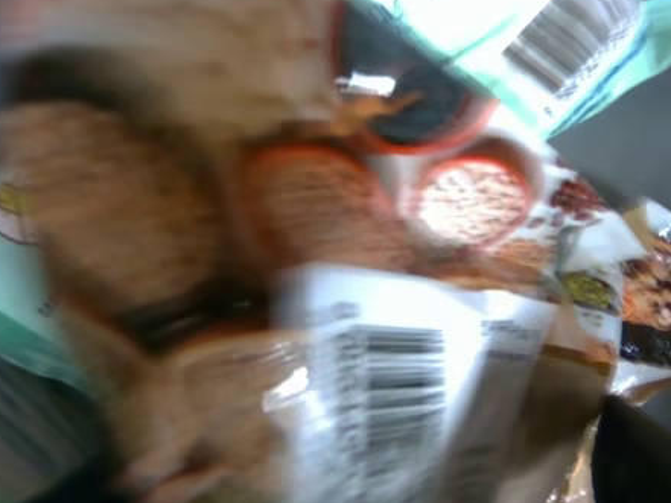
What is the distance between the camera and the spot at pixel (665, 22)?
About 99 mm.
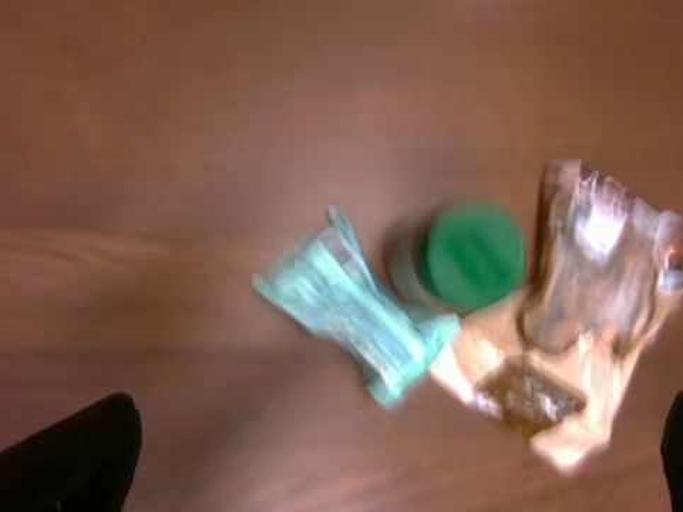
What is the distance between the camera and the spot at pixel (309, 316)?
About 302 mm.
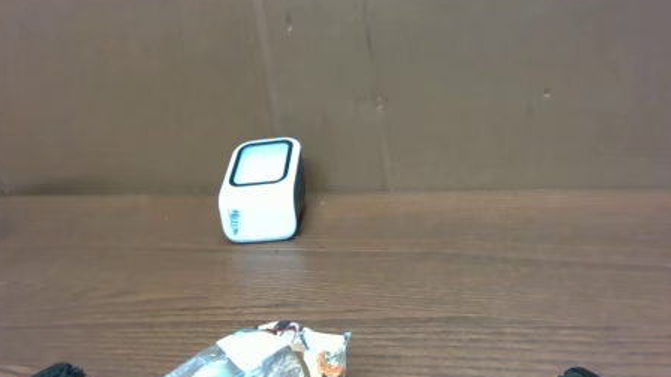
What is the distance between the camera and the spot at pixel (75, 166)?
About 840 mm.
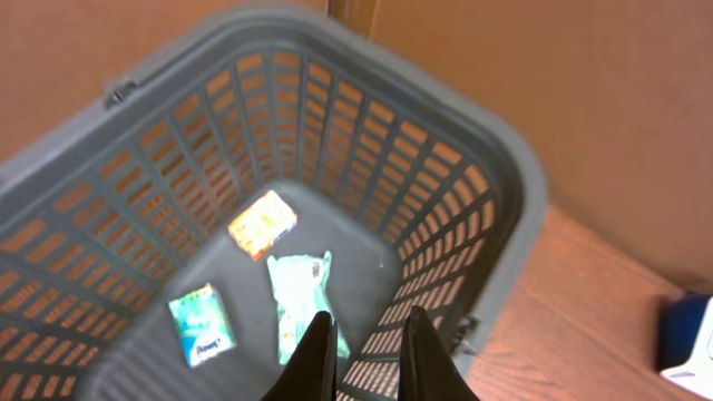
What is the distance between the camera and the spot at pixel (592, 199)?
About 566 mm.
